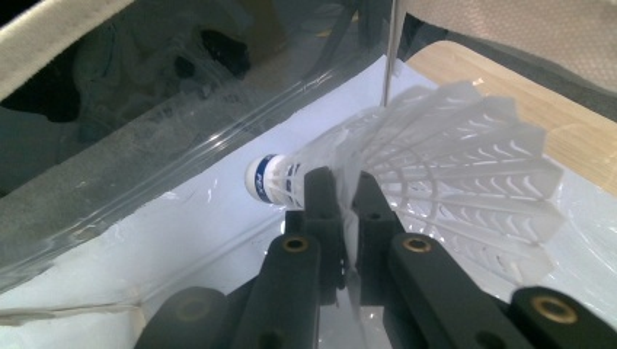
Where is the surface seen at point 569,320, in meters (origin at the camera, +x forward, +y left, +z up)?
(0.051, -0.043, -0.024)

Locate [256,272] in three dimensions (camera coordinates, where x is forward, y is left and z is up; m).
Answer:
(0.245, 0.040, -0.077)

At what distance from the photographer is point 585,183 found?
25.2 centimetres

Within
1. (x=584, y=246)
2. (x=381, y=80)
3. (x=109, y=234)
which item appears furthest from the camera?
(x=381, y=80)

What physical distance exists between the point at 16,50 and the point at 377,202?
0.092m

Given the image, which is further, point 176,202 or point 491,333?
point 176,202

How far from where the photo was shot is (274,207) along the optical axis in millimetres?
275

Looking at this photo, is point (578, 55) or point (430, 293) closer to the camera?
point (430, 293)

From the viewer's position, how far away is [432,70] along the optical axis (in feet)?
1.204

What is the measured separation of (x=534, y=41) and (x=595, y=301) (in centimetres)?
19.1

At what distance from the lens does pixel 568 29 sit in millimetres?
108

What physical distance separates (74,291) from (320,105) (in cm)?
27.7

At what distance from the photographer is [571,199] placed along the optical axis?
0.807 ft

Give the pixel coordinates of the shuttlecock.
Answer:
[408, 181]

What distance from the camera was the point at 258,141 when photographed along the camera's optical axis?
32.2 centimetres

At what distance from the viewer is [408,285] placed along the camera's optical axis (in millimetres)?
61

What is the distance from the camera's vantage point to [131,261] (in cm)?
26.4

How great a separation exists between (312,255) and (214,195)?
24.0 centimetres
